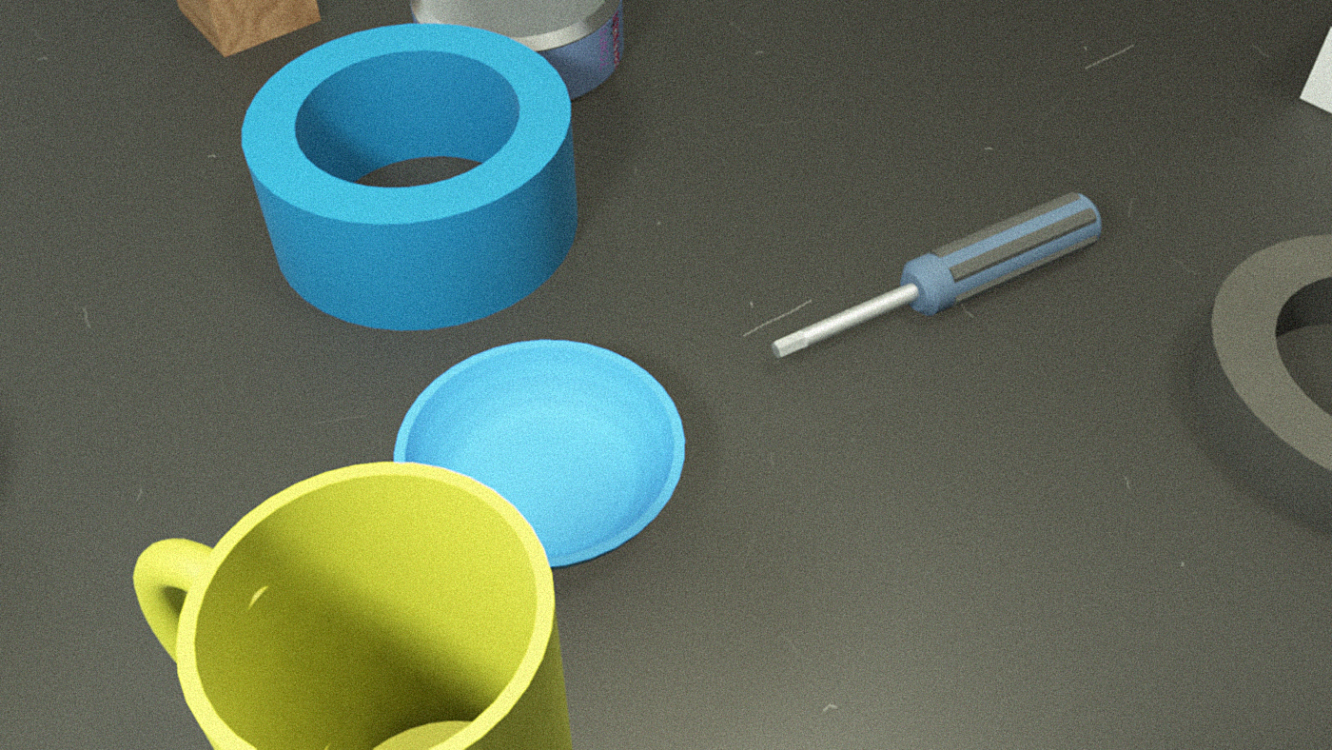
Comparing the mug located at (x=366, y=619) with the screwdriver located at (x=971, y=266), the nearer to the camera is the mug.
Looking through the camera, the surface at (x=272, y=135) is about 43 centimeters away.
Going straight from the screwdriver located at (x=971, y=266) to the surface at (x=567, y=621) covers 18 centimeters.
